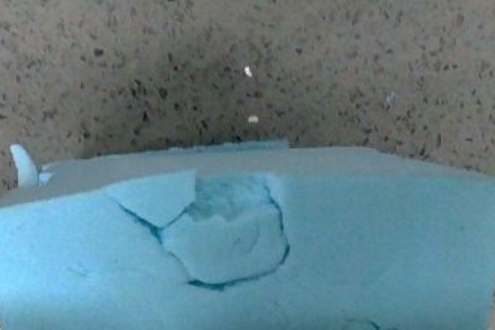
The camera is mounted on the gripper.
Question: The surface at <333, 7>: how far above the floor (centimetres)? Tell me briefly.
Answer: Its height is 0.0 cm.

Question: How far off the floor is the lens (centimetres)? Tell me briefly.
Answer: The camera is at 19.7 cm.

